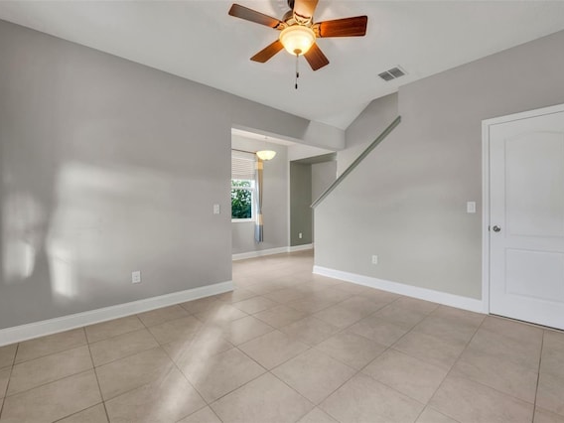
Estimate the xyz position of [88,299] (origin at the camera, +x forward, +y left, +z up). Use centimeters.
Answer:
(277, 195, -89)

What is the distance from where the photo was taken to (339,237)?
167 inches

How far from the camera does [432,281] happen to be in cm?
316

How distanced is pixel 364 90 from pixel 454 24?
1.42 m

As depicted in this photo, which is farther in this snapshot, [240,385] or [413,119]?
[413,119]

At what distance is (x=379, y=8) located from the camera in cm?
210

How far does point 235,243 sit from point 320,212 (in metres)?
2.41

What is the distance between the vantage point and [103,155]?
9.34ft

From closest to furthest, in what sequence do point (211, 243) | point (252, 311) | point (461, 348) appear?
point (461, 348), point (252, 311), point (211, 243)

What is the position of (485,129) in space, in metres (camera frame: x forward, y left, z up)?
(2.74, -2.24, 0.90)

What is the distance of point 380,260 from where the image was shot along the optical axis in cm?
368

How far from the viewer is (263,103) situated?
4.07 m

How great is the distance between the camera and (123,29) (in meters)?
2.49

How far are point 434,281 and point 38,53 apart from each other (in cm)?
481

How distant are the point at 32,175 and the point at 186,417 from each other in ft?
8.24

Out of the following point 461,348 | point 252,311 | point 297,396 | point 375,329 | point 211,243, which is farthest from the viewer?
point 211,243

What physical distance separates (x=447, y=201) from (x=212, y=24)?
10.2ft

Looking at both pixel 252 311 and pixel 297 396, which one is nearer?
pixel 297 396

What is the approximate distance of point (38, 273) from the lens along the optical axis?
2547 mm

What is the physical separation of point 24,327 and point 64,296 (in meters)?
0.35

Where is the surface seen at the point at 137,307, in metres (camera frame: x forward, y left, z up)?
(3.02, 1.60, -1.07)

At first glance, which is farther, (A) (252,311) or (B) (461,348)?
(A) (252,311)

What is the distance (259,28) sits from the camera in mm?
2383
